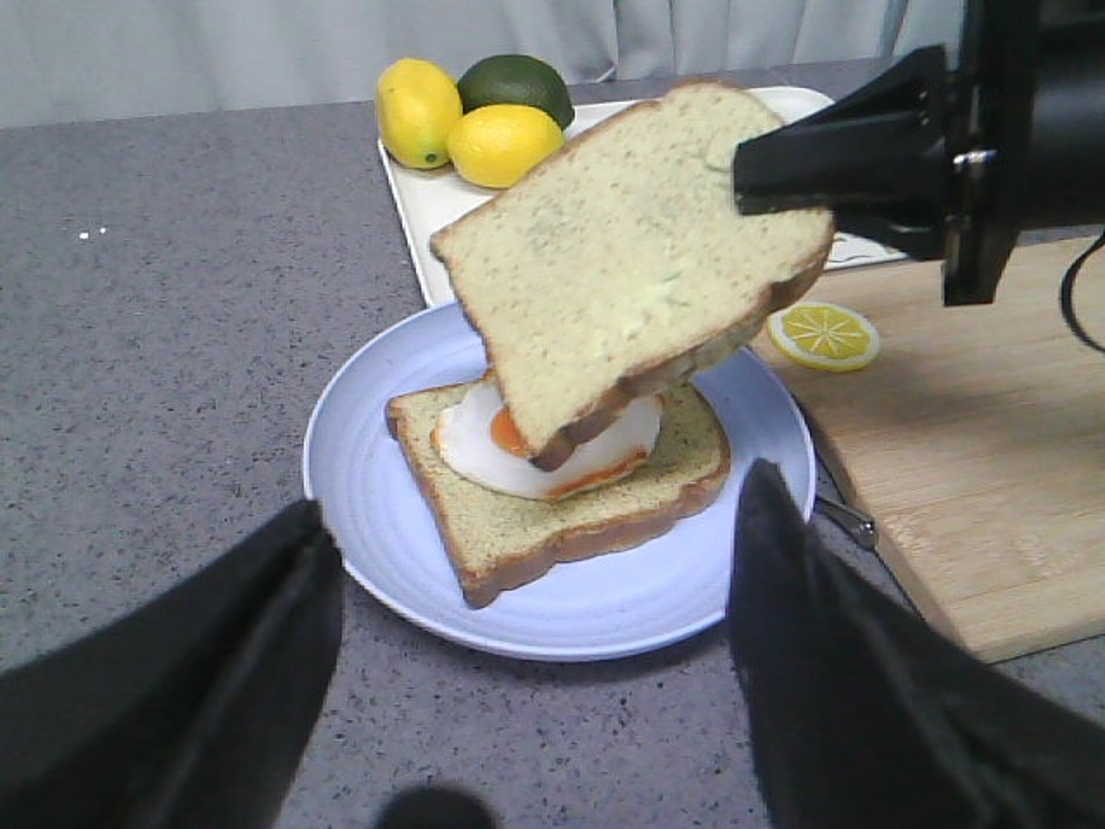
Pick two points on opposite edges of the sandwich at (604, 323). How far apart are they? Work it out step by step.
Physical size ≈ 16.1 cm
Edges: (527, 177), (701, 508)
Apparent size = √((701 - 527)² + (508 - 177)²) = 374 px
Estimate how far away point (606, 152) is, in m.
0.33
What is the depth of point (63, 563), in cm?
35.7
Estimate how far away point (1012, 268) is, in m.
0.52
